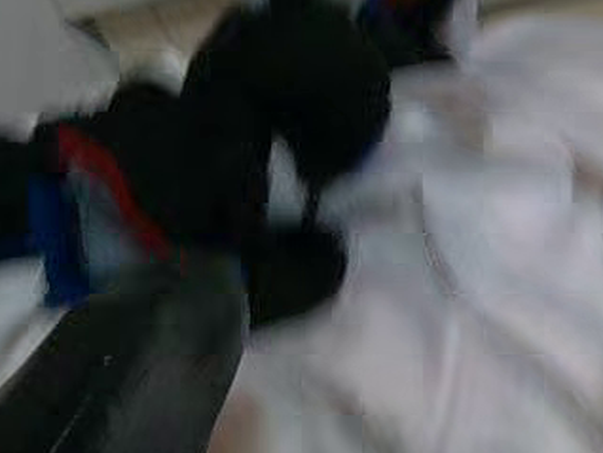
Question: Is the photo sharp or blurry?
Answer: Very blurry and dim

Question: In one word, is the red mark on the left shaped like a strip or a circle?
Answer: Strip

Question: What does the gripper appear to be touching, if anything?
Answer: It seems to be touching dark, fabric-like material, though the blur makes it hard to be sure.

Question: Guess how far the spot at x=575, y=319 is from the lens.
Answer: 141 millimetres

